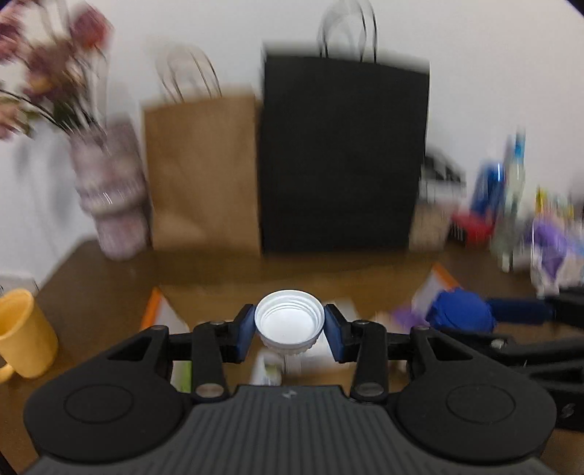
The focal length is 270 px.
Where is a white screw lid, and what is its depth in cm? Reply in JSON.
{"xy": [289, 323], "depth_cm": 13.9}
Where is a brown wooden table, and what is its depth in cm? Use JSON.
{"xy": [109, 270], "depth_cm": 40.1}
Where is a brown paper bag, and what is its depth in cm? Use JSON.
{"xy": [203, 171], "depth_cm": 41.5}
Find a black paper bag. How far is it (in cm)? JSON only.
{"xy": [343, 156], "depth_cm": 37.9}
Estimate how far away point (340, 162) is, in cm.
38.3
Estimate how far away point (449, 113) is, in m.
0.445
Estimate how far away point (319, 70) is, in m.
0.319
